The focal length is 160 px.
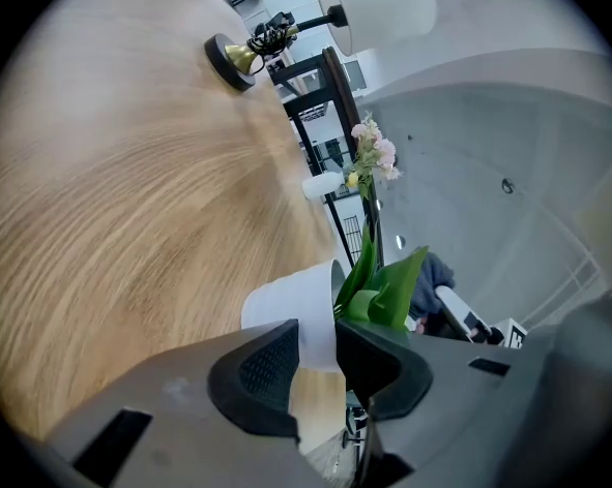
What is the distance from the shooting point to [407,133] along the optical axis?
10.690 ft

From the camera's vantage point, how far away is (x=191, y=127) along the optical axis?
0.120 meters

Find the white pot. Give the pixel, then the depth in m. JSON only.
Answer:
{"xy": [296, 311], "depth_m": 0.108}

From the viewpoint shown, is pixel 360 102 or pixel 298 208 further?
pixel 360 102

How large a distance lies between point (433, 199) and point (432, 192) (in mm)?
163

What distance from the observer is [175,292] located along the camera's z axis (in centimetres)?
9.2

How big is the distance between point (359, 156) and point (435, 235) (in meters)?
4.578

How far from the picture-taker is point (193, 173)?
12.3 cm

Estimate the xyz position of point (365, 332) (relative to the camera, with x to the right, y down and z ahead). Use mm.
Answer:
(32, 49, 76)

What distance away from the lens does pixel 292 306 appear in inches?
4.42

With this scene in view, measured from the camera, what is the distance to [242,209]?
184 mm

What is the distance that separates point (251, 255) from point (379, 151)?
0.390 m

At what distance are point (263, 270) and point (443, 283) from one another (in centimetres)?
24.3

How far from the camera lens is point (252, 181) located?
21.4 cm

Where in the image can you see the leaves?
(387, 285)

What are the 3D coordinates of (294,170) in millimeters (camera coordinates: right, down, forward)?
(-34, -211, 422)

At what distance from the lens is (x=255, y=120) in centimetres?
25.2

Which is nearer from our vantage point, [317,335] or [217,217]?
[317,335]

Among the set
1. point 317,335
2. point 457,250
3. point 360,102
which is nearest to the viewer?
point 317,335
